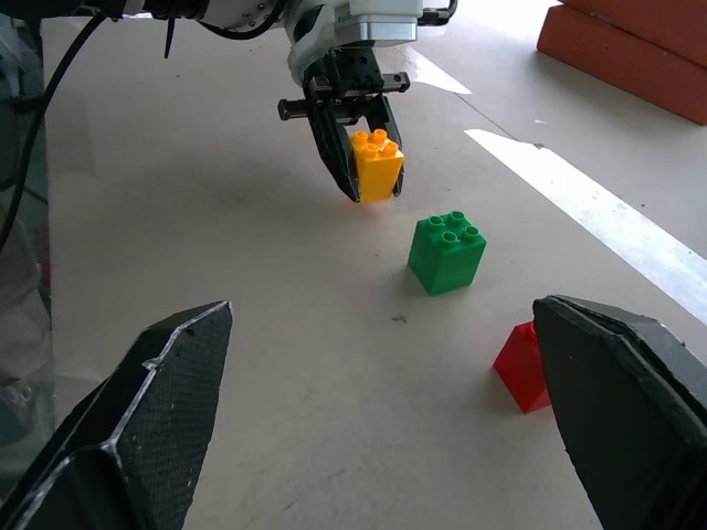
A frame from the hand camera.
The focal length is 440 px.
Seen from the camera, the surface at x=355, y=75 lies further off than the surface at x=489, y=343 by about 48 millimeters.
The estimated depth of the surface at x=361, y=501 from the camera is 181 millimeters.
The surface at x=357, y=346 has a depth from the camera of 235 millimeters.
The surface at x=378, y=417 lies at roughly 207 millimeters from the camera.
